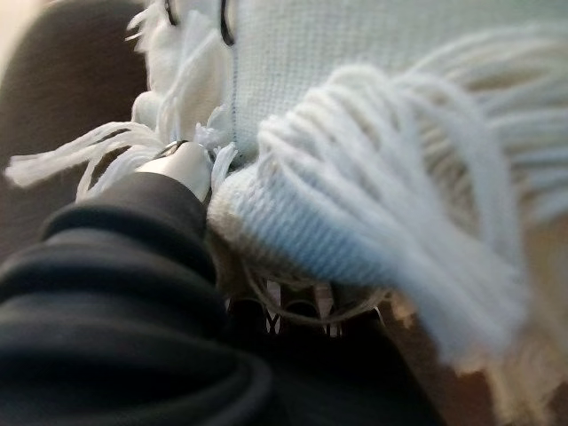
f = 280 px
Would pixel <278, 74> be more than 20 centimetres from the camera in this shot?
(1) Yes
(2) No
(2)
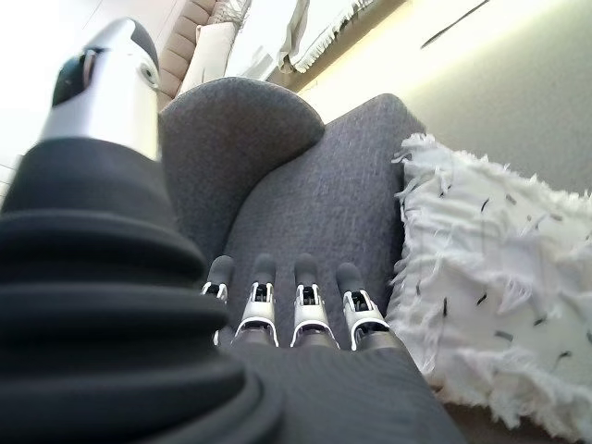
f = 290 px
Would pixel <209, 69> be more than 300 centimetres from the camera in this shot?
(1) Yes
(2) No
(2)
